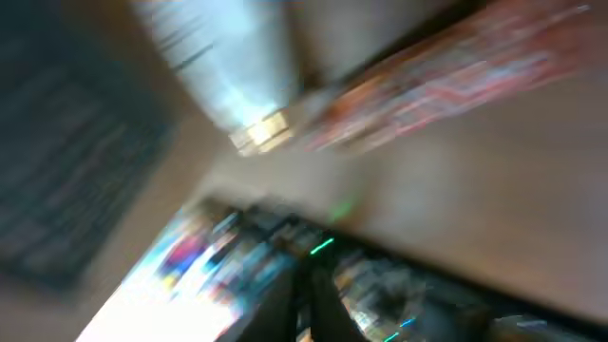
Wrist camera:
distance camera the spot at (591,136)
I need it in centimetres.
approx. 14.6 cm
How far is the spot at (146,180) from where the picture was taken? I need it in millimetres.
approx. 439 mm
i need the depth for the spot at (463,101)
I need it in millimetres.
approx. 169 mm
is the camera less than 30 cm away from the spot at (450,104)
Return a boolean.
true
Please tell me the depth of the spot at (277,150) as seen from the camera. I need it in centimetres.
approx. 37.3 cm
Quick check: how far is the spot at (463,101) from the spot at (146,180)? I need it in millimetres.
approx. 415 mm
